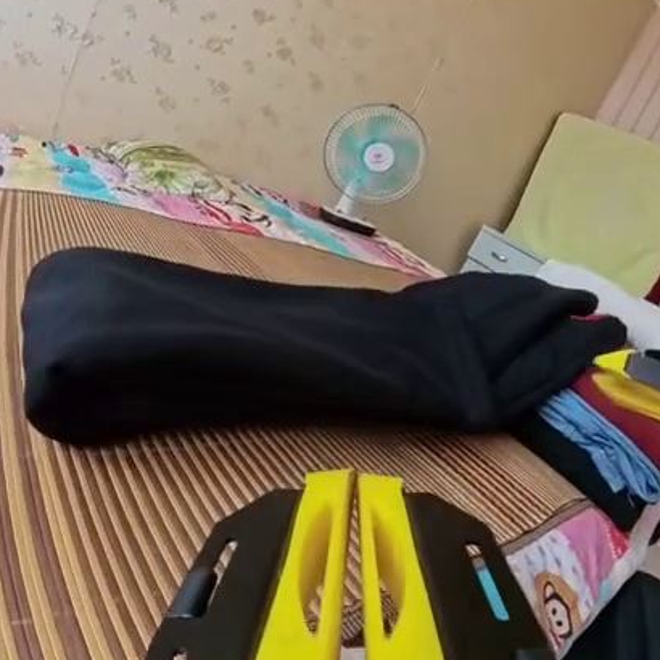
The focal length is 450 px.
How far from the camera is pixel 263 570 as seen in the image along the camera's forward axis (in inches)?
3.21

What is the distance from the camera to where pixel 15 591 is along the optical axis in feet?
0.47

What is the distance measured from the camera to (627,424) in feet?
1.54

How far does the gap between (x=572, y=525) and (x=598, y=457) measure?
0.450ft

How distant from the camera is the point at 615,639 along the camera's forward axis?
0.35 meters

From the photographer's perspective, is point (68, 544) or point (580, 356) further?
point (580, 356)

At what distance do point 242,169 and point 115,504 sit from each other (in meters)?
1.75

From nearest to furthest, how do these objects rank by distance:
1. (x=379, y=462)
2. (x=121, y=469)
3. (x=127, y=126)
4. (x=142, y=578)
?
1. (x=142, y=578)
2. (x=121, y=469)
3. (x=379, y=462)
4. (x=127, y=126)

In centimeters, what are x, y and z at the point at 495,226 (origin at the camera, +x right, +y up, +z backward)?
(98.0, 67.8, -273.6)

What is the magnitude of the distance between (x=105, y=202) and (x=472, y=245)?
2262 millimetres

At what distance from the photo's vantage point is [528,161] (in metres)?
2.65

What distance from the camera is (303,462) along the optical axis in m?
0.31

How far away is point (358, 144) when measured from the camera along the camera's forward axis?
169.9 centimetres

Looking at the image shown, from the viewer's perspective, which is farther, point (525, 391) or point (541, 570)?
point (525, 391)

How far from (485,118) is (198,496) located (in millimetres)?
2595

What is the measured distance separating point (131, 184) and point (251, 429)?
1.07 meters

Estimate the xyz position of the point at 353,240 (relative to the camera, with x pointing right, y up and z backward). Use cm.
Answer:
(7.3, 29.7, -153.5)

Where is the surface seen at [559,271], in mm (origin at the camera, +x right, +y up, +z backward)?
(420, 132, -808)

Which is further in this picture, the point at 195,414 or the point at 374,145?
the point at 374,145

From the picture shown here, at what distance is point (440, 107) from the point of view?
7.060ft

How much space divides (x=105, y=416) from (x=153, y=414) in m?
0.03

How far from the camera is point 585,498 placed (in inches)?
17.98

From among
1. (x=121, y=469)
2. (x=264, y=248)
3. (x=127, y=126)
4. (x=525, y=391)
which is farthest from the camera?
(x=127, y=126)
